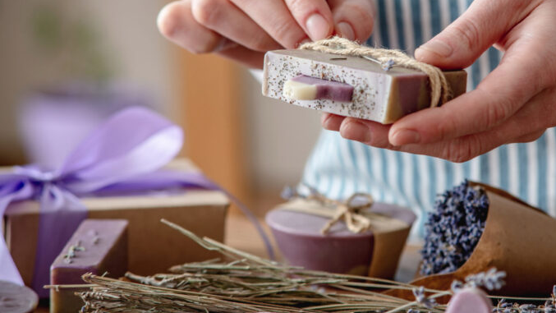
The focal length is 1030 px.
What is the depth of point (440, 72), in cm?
47.0
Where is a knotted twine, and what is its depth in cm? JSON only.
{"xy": [386, 62], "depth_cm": 47.5}
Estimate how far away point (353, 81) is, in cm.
46.6
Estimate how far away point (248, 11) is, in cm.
56.1
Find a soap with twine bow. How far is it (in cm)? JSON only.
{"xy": [357, 80], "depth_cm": 46.5}
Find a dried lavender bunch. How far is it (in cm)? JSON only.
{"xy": [453, 228], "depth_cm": 51.7}
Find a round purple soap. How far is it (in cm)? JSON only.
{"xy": [333, 242], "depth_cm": 53.6}
